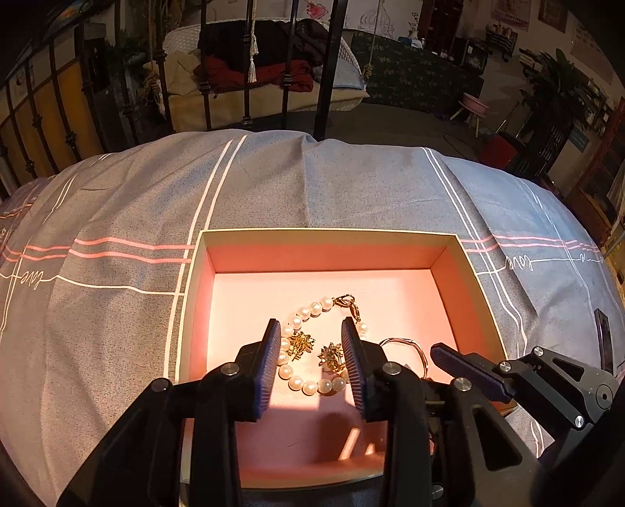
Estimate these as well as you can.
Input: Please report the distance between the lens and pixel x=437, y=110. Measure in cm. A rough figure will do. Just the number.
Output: 200
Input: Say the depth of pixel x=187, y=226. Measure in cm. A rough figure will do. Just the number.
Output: 20
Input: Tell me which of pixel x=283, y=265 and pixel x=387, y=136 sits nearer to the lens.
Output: pixel x=283, y=265
